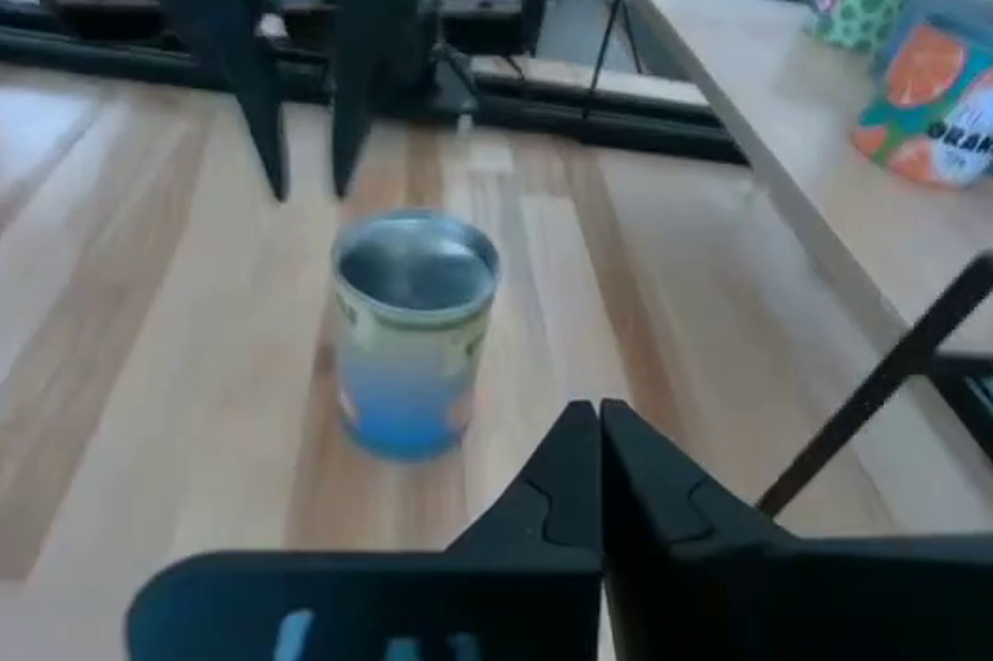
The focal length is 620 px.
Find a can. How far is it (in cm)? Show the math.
Location: (415, 258)
Edges: (336, 334), (485, 334)
Size in pixels = 485 − 336 = 149 px
Real size ≈ 6.0 cm
Distance = focal length × real size / size in pixels = 620 × 6.0 / 149 = 25.0 cm
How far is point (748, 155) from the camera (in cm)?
28.7
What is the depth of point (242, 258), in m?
0.365
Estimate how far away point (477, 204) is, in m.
0.454
